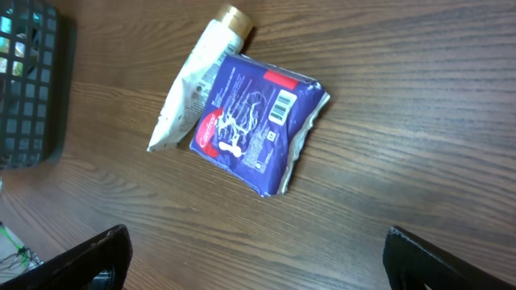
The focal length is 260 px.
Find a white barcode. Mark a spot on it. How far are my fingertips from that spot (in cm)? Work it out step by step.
Where the fingertips would meet: pixel (255, 239), depth ~ 9.5 cm
White barcode: pixel (285, 100), depth ~ 26.1 cm
Ahead = object depth - fingertip depth = 26.1 - 9.5 = 16.6 cm
Right of the fingertips ~ 3.0 cm
Down from the fingertips ~ -7.8 cm
Total distance = sqrt(ahead**2 + right**2 + down**2) = sqrt(16.6**2 + 3.0**2 + (-7.8)**2) = 18.6 cm
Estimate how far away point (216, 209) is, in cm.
36.7
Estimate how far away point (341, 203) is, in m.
0.284
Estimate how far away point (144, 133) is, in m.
0.451
